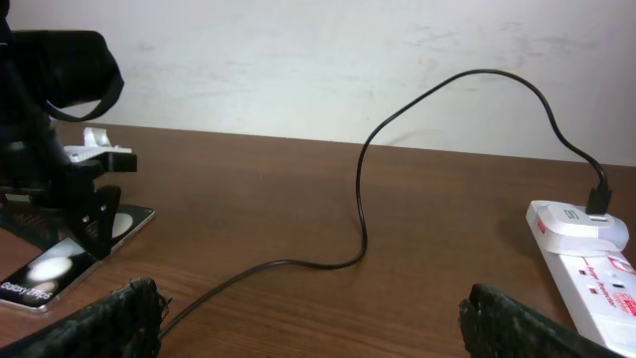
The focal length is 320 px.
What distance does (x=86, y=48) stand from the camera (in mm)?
310

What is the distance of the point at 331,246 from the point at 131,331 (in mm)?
295

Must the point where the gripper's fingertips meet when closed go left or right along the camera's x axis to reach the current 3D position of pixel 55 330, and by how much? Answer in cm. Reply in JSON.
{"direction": "left", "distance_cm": 5.0}

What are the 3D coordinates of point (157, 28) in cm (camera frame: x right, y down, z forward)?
(-30.6, -29.0, 62.0)

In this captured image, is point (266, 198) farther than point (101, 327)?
Yes

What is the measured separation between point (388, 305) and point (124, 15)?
0.702 meters

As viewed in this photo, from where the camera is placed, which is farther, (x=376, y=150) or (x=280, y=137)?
(x=280, y=137)

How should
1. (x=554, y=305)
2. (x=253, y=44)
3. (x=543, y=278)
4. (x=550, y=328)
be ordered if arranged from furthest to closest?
(x=253, y=44) → (x=543, y=278) → (x=554, y=305) → (x=550, y=328)

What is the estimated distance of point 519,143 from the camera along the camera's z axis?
0.549 meters

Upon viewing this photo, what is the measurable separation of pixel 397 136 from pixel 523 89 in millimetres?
209

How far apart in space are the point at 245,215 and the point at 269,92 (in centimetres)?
29.1

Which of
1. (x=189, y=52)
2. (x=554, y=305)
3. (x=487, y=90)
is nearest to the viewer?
(x=554, y=305)

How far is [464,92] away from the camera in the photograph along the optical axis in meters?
0.533

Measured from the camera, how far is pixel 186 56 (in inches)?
24.90

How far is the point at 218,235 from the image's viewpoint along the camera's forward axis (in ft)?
1.278

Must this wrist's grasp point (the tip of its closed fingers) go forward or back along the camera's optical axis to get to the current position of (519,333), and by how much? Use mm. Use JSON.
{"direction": "back", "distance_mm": 24}

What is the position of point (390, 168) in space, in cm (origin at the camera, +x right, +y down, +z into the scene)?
(12.3, -1.5, 53.2)

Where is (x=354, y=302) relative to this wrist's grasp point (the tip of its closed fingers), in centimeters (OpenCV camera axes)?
(3.6, 8.0, 20.2)

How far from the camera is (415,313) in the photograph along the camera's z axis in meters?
0.284

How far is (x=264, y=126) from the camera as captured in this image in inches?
25.97

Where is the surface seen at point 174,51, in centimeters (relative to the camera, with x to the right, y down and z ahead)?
(-27.8, -25.0, 63.3)

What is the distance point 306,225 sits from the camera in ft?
1.324

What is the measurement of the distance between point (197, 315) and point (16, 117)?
22.9 centimetres

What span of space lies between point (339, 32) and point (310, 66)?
0.250ft

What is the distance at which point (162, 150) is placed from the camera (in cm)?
61.6

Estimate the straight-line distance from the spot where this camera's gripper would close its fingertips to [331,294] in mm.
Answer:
225

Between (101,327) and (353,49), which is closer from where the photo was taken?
(101,327)
